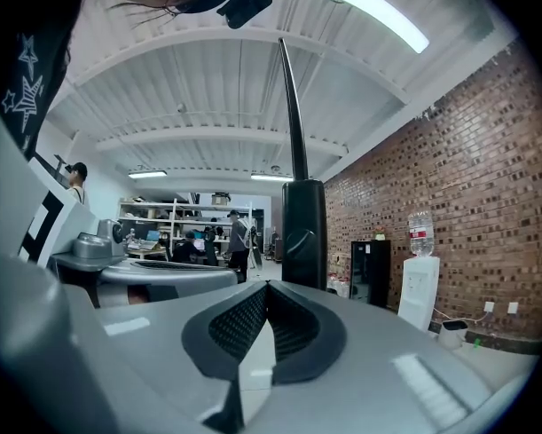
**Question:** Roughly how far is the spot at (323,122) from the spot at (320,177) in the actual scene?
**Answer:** About 1.39 m.

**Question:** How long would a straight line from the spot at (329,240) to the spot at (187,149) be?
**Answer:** About 3.21 m.

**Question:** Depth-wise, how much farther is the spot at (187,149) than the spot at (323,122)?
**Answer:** About 0.53 m.

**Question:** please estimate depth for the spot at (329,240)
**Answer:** About 2.50 m.

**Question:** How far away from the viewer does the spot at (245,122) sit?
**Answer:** About 1.62 m.

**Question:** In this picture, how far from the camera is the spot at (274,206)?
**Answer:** About 4.89 m.

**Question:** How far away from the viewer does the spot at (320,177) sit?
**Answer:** About 2.84 m.

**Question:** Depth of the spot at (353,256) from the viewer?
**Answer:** About 1.45 m.

